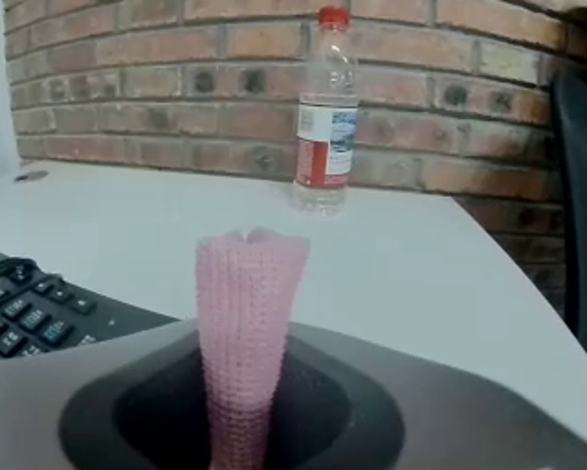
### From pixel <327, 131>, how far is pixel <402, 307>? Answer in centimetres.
Around 17.6 cm, point to point.

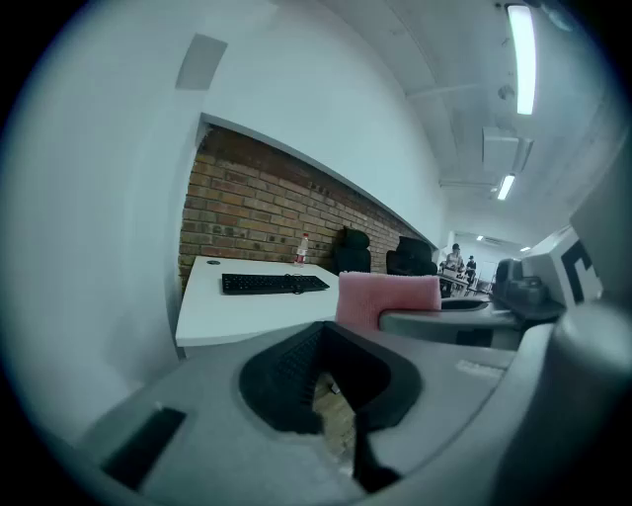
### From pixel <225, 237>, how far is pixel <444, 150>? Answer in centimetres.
Around 373.3 cm, point to point.

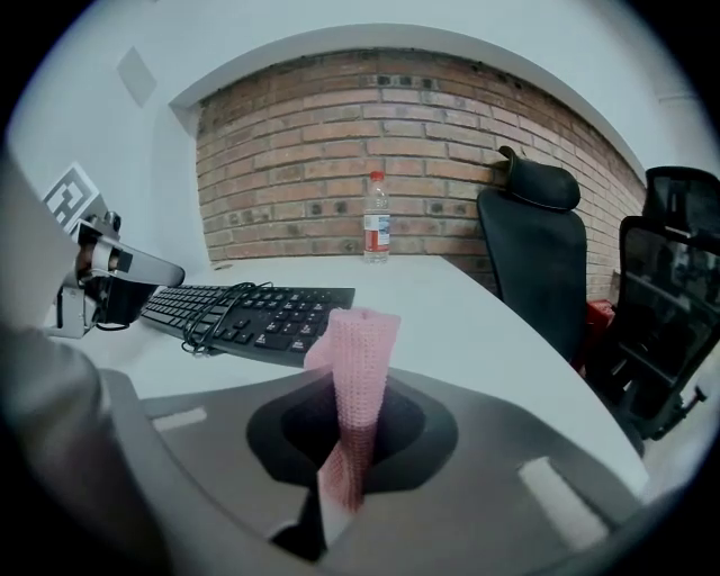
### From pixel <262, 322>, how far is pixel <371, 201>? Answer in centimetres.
Around 33.8 cm, point to point.

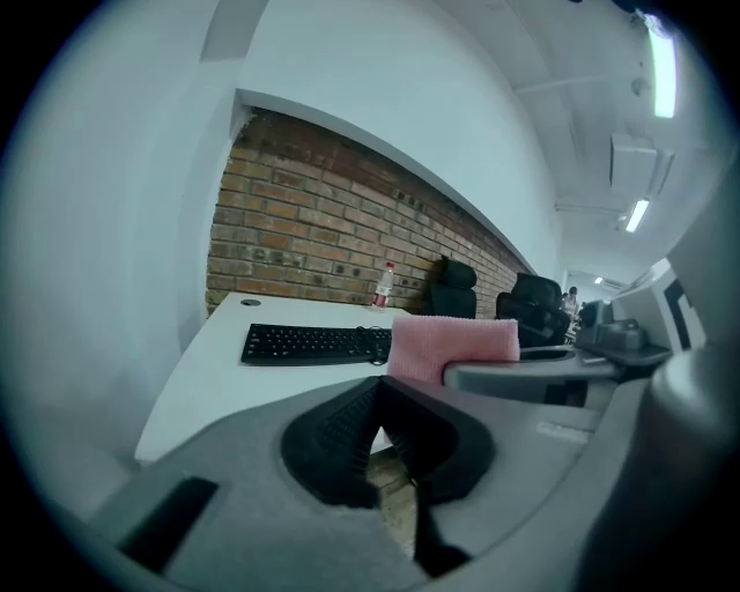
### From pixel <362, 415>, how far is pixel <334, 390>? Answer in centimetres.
Around 2.0 cm, point to point.

